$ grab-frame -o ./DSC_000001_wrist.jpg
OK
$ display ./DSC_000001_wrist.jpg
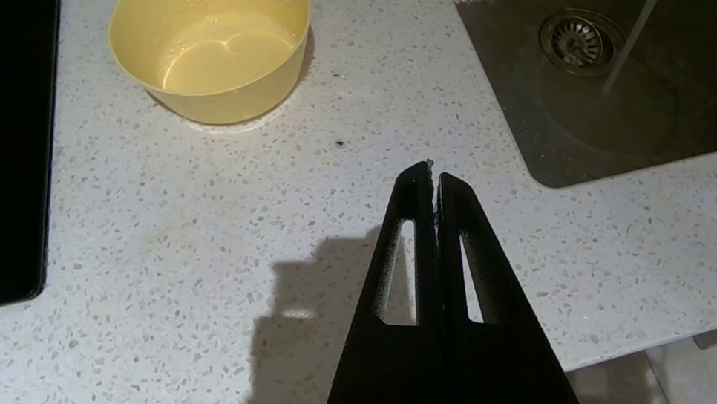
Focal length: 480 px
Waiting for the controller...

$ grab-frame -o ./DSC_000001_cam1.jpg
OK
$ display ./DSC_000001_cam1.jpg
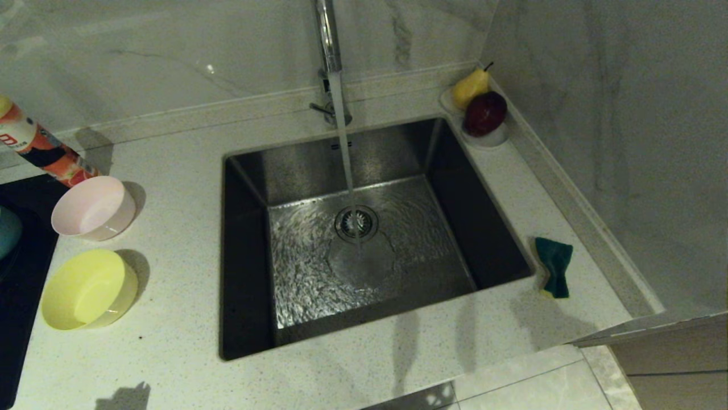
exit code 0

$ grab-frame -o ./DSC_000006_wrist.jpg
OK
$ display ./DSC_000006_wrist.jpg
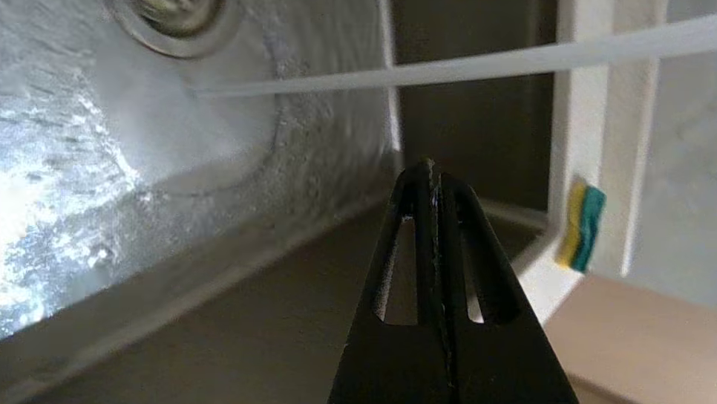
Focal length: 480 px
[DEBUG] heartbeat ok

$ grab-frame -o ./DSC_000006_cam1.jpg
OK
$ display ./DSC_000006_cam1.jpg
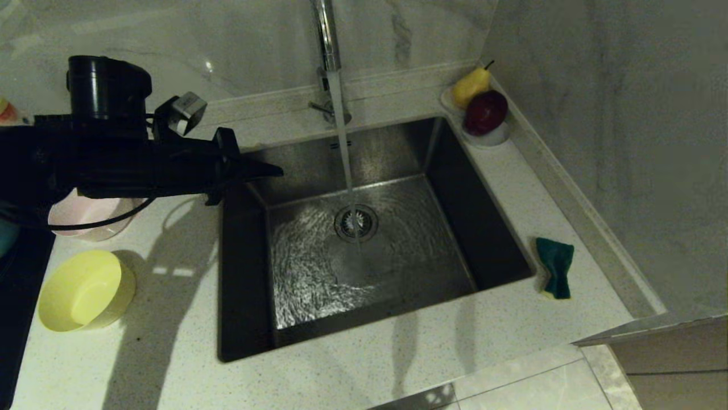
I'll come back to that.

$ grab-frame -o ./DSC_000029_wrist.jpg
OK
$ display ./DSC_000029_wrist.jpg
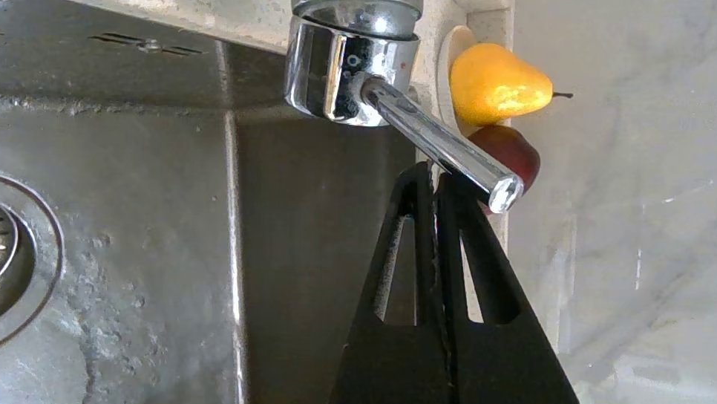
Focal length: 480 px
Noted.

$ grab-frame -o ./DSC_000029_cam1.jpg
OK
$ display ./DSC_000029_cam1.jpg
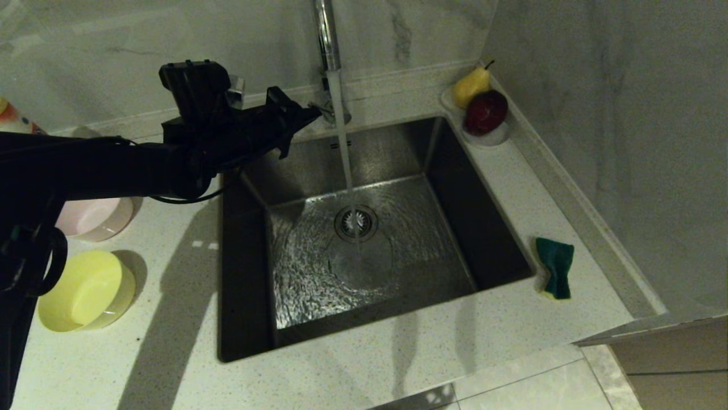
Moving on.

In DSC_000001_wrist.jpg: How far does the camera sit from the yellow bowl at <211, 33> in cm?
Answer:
About 36.5 centimetres.
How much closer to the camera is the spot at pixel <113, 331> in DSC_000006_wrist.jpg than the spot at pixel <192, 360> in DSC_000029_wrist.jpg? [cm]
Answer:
7.4 centimetres.
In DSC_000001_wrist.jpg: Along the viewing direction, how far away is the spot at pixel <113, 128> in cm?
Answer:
About 32.5 centimetres.
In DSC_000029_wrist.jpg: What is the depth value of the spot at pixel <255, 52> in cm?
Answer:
About 26.5 centimetres.
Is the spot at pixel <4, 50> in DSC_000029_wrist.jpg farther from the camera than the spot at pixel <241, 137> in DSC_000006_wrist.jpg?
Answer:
No.
